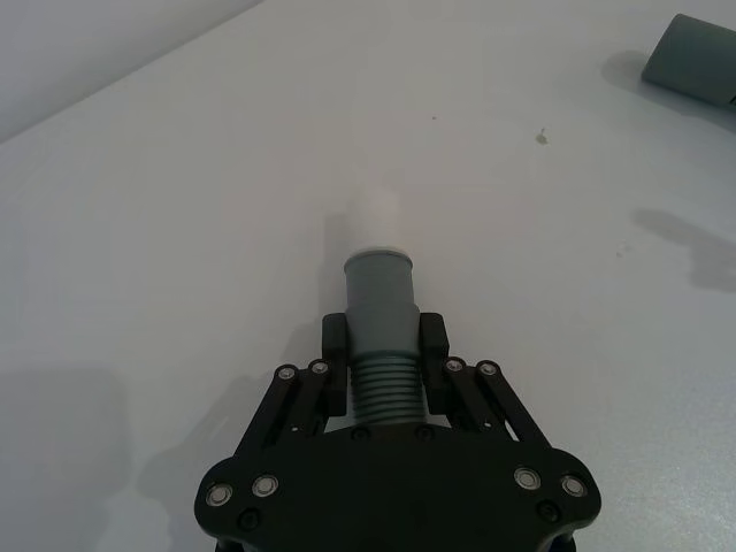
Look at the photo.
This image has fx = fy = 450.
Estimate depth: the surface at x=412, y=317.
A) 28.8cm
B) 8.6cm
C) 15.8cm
C
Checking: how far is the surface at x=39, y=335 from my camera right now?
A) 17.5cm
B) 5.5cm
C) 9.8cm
A
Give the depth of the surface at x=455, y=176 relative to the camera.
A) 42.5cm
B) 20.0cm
B
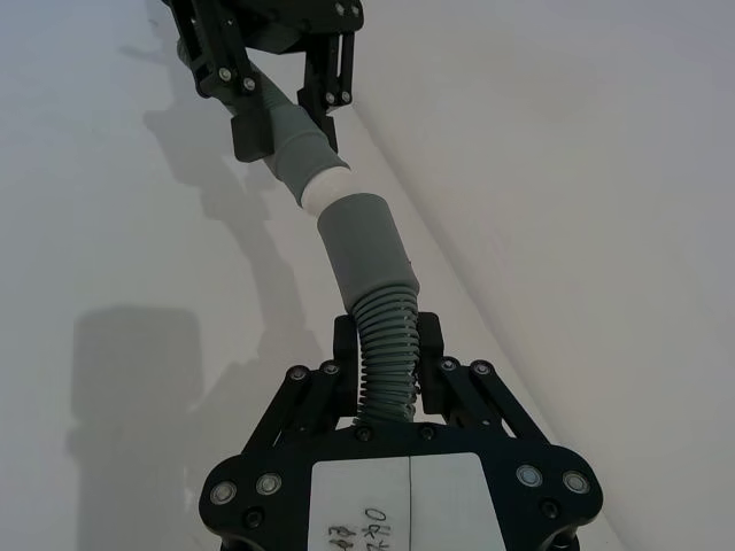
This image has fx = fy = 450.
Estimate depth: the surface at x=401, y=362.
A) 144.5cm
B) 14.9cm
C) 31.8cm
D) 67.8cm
B
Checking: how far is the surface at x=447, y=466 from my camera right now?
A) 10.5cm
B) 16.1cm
A
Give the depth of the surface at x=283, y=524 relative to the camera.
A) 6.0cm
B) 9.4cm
B
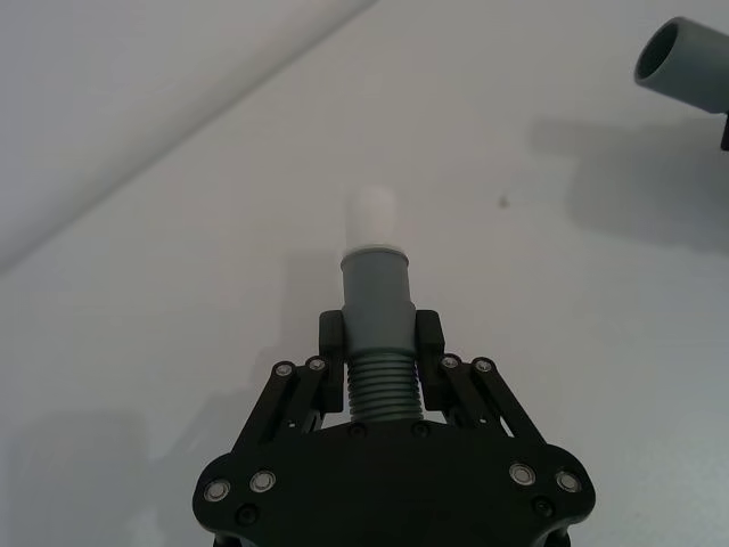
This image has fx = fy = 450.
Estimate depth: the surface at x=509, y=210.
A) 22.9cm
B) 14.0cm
A
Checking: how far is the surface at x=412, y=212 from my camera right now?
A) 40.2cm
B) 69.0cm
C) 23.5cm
C
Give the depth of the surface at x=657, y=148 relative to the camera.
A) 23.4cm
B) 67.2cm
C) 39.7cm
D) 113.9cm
A
